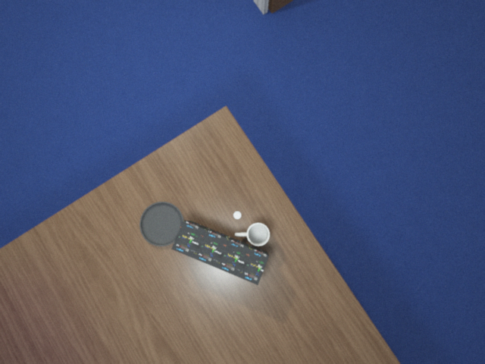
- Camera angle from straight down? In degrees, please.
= 7
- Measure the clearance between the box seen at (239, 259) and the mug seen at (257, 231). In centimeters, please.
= 0.8
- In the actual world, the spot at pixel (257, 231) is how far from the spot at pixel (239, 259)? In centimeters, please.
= 14.8
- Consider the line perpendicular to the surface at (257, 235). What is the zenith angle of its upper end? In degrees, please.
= 0
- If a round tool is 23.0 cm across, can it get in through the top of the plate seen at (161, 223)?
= no
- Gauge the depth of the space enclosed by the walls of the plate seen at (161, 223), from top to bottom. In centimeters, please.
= 0.9
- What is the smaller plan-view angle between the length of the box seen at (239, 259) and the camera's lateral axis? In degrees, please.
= 22
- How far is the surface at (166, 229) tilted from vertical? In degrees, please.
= 90
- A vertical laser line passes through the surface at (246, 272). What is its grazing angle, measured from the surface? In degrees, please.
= 90
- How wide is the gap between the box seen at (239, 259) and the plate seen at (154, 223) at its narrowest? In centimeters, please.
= 1.1
